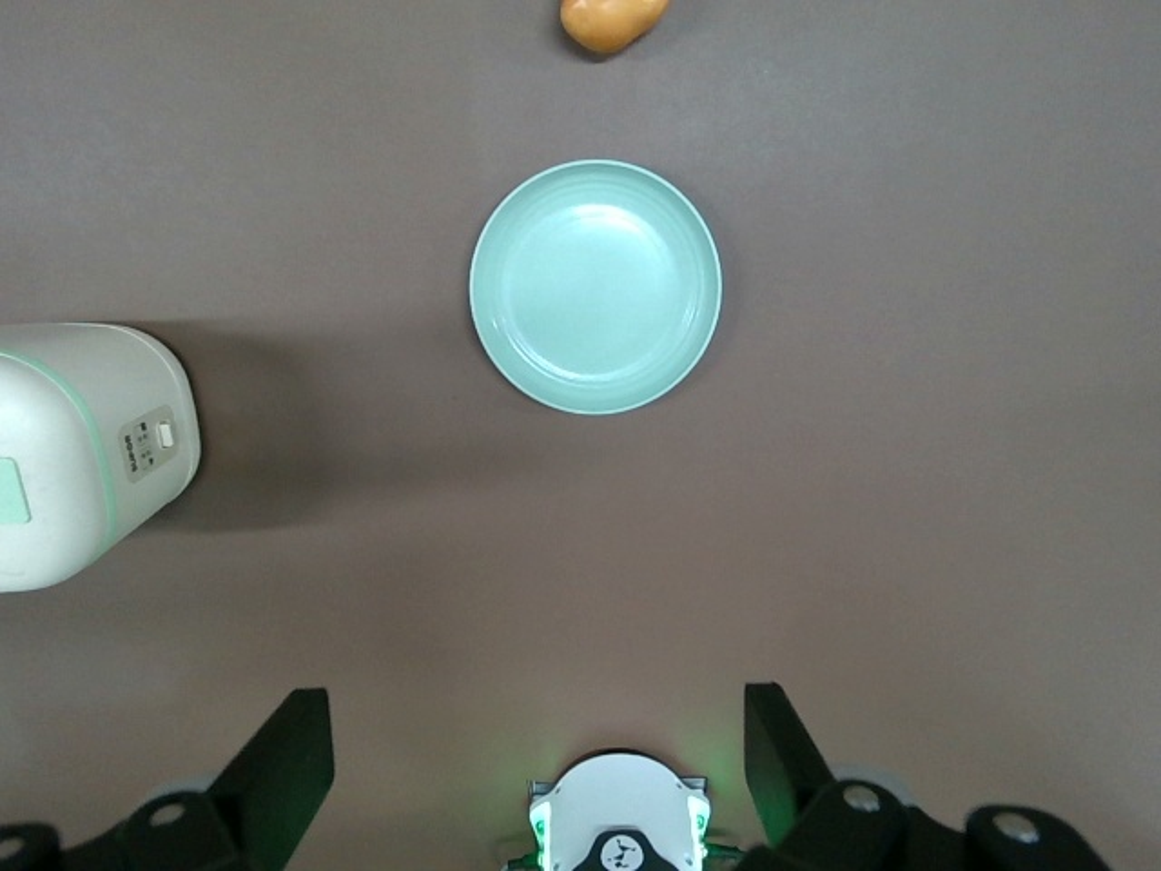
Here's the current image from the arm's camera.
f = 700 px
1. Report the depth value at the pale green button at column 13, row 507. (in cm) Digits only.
43.2
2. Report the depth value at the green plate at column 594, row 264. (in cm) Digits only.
55.8
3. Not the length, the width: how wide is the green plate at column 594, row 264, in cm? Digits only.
19.8
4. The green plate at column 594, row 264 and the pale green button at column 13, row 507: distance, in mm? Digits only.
425
